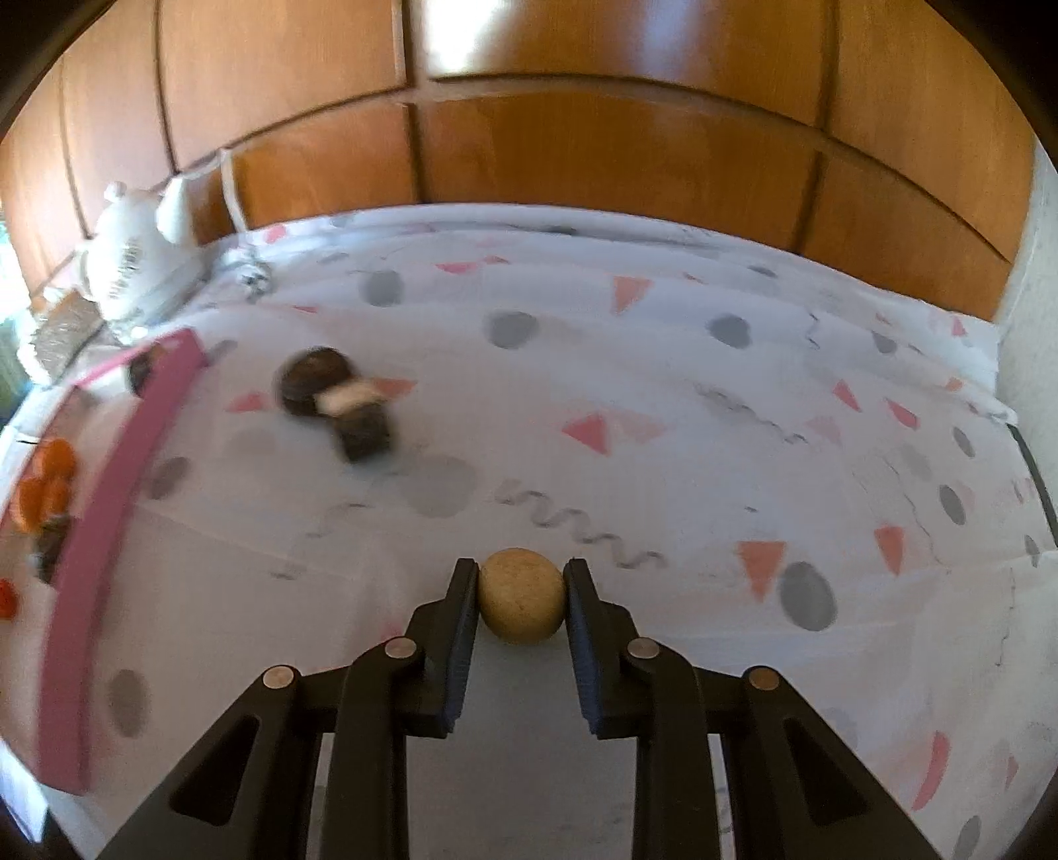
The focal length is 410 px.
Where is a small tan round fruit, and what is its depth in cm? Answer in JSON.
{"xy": [520, 586], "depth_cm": 10.4}
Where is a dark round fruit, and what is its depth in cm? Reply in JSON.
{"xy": [321, 368], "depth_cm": 17.8}
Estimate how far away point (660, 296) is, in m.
0.223
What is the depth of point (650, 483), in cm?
16.1
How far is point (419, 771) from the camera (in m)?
0.090
